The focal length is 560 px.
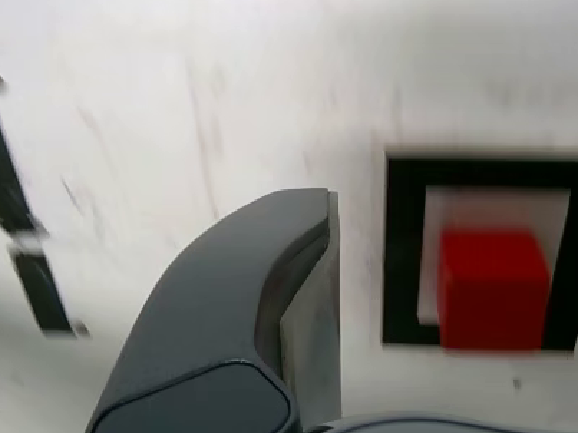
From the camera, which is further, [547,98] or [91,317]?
[91,317]

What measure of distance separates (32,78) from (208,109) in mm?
76

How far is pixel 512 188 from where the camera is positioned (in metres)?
0.231

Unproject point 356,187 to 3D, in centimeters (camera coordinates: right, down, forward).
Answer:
(2.9, -1.2, 24.2)

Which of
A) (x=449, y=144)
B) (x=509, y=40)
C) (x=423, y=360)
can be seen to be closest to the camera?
(x=509, y=40)

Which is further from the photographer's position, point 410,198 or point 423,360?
point 423,360

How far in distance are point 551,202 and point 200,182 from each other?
15.2 cm

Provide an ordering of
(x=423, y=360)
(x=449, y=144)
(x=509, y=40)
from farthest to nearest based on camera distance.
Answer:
(x=423, y=360)
(x=449, y=144)
(x=509, y=40)

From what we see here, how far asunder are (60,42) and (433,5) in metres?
0.146

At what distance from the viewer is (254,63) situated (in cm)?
22.6

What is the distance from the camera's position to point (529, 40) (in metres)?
0.205

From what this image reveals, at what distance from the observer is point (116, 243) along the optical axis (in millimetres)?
276

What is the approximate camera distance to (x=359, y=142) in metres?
0.233

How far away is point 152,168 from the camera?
25.4 cm

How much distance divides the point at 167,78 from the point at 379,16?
8.7 centimetres

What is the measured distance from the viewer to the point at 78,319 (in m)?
0.303

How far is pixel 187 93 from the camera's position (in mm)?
236

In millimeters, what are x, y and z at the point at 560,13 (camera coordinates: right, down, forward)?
(96, -72, 199)

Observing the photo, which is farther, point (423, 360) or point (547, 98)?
point (423, 360)

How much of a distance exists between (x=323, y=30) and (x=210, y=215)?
0.096 metres

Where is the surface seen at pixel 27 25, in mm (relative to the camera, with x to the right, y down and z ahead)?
(-103, -76, 234)

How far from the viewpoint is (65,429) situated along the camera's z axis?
1.142 feet

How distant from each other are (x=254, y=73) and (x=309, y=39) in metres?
0.026
